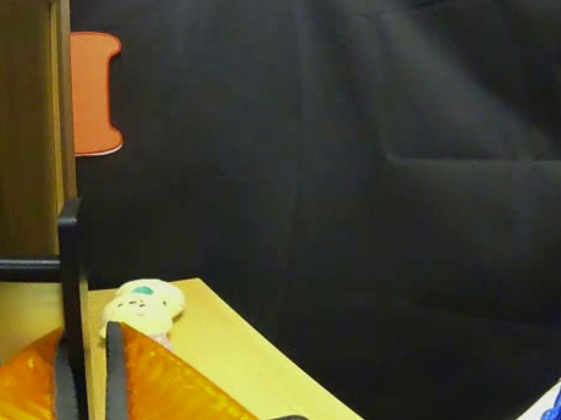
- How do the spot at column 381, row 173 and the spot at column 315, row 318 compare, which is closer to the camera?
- The spot at column 381, row 173
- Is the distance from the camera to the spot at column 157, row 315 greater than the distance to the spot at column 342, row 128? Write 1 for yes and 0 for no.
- 0
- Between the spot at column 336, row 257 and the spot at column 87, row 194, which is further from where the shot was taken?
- The spot at column 336, row 257
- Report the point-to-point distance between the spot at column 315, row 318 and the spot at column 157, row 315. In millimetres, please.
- About 522mm
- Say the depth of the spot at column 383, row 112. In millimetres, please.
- About 896mm
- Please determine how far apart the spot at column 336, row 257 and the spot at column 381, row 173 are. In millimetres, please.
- About 261mm
